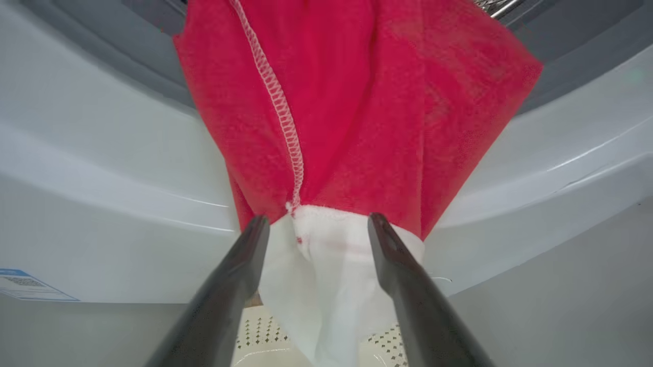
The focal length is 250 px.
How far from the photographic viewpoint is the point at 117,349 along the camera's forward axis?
0.302 m

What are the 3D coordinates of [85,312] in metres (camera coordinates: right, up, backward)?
(-0.319, -0.181, -0.316)

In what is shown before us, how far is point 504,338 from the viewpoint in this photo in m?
0.418

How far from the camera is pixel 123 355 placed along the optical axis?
29.9 centimetres

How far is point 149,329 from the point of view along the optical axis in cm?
32.2

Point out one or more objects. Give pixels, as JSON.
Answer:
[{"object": "white hem", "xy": [326, 275]}]

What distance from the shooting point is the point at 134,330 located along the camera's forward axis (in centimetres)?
31.8

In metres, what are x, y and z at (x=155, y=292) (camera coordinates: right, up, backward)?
(-0.192, -0.132, -0.278)

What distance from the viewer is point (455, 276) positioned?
11.18 inches

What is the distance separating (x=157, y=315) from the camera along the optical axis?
333 mm

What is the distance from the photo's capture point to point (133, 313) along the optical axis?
329 millimetres
